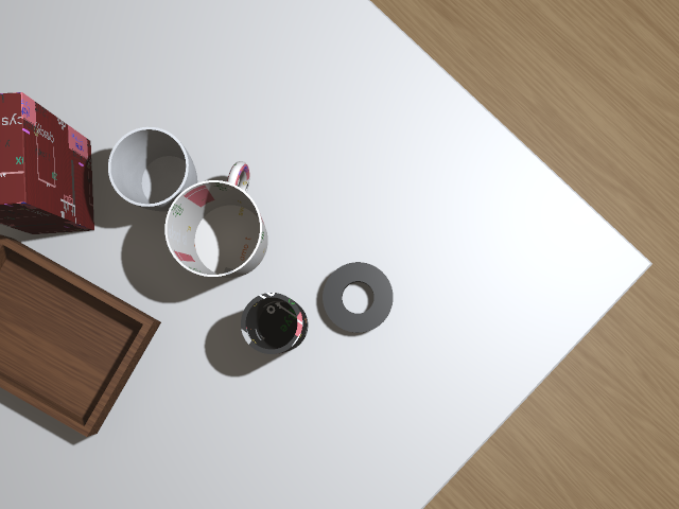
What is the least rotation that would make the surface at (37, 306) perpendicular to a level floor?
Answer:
90°.
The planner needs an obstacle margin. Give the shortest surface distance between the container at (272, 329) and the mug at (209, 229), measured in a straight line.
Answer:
0.028 m.
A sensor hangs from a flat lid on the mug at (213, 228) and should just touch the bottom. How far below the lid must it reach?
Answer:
0.109 m.
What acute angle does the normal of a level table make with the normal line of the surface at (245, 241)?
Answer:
0°.
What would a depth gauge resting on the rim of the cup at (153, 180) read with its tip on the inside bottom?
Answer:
0.093 m.
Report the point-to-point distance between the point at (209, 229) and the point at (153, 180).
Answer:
0.076 m.
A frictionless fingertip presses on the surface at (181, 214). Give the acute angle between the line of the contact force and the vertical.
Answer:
87°.
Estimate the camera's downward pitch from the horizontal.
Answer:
85°.
